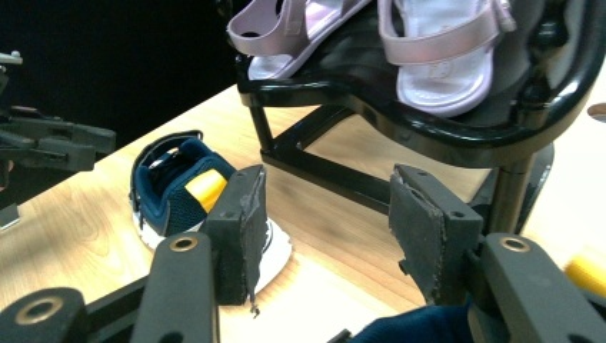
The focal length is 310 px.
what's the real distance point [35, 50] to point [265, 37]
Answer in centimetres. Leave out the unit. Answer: 95.6
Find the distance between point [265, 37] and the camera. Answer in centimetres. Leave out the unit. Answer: 24.4
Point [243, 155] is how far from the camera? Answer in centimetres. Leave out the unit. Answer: 39.9
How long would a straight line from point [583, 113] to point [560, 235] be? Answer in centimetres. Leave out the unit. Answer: 17.9
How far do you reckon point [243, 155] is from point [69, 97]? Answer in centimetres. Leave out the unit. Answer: 85.5
